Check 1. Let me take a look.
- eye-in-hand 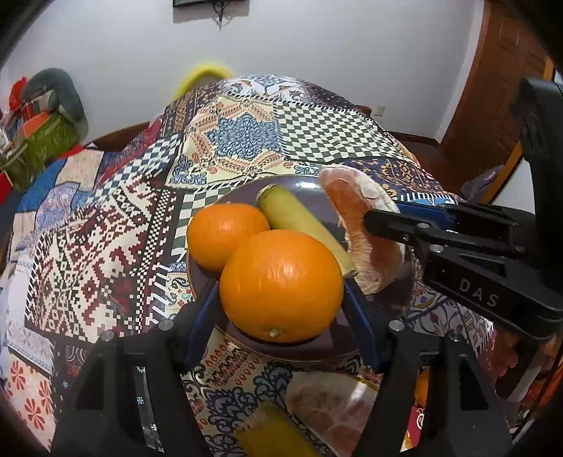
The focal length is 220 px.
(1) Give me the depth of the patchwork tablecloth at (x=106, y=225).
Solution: 6 inches
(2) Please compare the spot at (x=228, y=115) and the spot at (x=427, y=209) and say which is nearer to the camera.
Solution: The spot at (x=427, y=209)
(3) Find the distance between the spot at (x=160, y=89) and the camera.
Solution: 37 inches
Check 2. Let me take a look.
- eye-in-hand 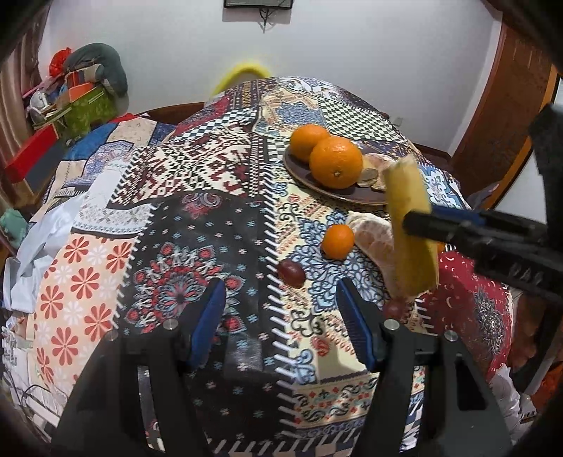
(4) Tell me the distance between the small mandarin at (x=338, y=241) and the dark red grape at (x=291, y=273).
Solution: 2 inches
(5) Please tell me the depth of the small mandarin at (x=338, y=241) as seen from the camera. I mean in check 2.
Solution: 8 inches
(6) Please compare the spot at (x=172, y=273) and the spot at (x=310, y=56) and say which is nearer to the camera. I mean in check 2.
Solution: The spot at (x=172, y=273)
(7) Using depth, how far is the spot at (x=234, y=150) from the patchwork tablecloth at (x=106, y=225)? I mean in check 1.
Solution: 8 inches
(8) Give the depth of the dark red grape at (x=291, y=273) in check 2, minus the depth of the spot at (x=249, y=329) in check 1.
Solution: 3 inches
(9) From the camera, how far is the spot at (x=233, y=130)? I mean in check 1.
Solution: 13 inches
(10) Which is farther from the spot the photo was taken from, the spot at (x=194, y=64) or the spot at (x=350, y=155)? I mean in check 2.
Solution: The spot at (x=194, y=64)
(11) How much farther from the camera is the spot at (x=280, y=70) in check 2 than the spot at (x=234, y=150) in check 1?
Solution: 33 inches
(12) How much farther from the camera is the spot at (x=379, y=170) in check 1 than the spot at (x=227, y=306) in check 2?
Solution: 6 inches
